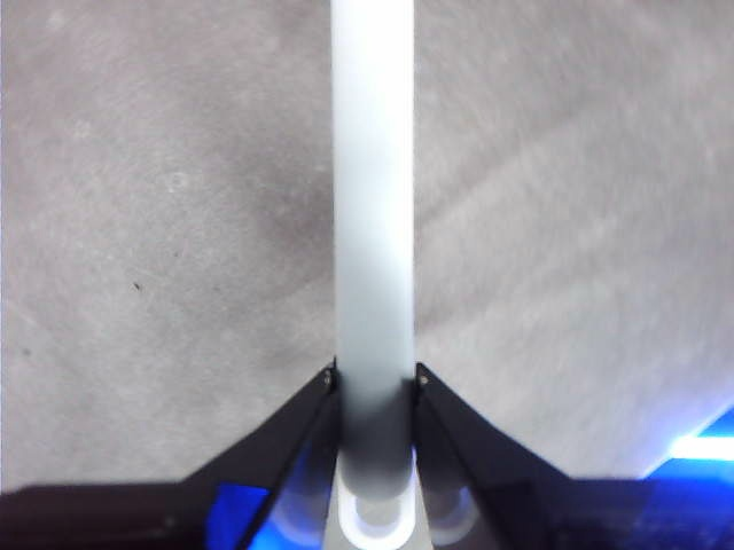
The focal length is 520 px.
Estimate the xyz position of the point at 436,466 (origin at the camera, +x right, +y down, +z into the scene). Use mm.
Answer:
(12, 37, 101)

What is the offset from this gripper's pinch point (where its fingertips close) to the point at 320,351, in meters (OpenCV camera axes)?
(-0.032, 0.013, 0.168)

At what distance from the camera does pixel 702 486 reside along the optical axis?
2.23 inches

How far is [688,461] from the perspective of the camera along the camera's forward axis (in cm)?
26.8

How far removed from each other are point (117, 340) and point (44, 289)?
5.7 centimetres

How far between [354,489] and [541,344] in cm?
19.1

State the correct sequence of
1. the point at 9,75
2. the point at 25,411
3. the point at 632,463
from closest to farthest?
the point at 632,463 < the point at 25,411 < the point at 9,75

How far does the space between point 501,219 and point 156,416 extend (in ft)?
0.73

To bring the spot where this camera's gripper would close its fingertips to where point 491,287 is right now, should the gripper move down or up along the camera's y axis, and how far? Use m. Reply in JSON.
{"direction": "up", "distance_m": 0.023}

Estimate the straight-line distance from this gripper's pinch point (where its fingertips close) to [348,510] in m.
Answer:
0.03

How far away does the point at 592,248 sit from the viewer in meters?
0.29

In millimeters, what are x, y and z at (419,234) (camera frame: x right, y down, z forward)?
(25, -24, 303)

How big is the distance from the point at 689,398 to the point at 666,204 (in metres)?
0.11

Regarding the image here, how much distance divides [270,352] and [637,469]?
20.3 centimetres

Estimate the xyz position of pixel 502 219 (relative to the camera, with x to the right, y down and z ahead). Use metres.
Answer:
(0.074, -0.033, 0.301)

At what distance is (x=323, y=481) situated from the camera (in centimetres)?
10.9

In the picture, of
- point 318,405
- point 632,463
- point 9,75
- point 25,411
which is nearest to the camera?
point 318,405

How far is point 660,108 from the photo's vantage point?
0.31 meters

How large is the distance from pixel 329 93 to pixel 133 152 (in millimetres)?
128

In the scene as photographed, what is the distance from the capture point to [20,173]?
32.8 centimetres

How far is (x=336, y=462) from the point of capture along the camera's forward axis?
12.1 centimetres

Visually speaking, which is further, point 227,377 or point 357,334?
point 227,377

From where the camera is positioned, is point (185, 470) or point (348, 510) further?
point (185, 470)

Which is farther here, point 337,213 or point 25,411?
point 25,411

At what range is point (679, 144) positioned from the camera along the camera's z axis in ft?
1.00

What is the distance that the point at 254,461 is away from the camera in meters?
0.09

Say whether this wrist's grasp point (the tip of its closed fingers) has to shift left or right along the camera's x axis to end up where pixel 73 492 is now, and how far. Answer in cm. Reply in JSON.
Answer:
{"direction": "left", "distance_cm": 3.4}
